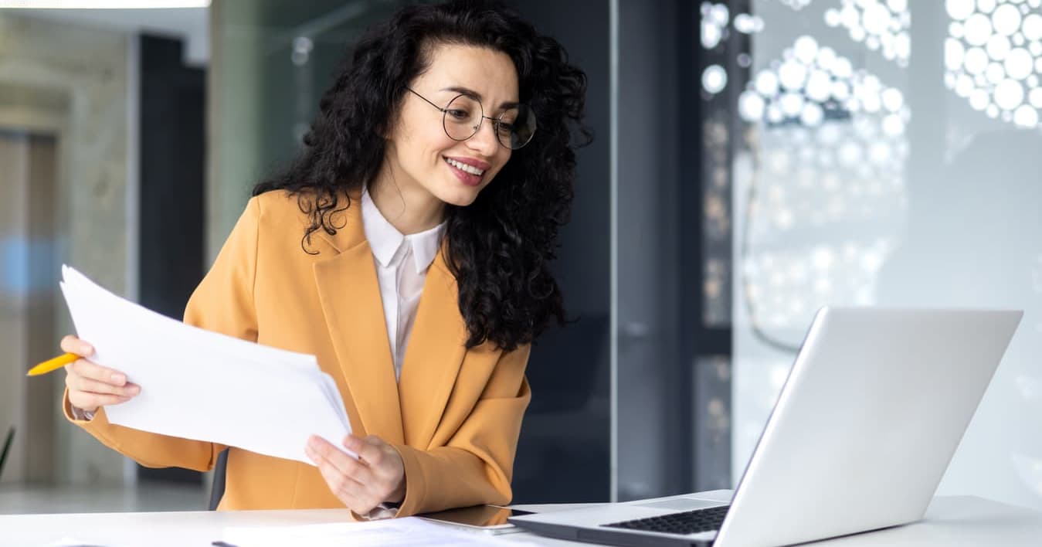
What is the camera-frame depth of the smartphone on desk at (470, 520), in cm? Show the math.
Edge pixels: (420, 518), (515, 526)
Physical size across the view ≈ 12.1 cm
Apparent size = √((515 − 420)² + (526 − 518)²) = 95 px
Focal length ≈ 1060 px
Depth = focal length × physical size ÷ apparent size = 1060 × 12.1 ÷ 95 = 135.0 cm
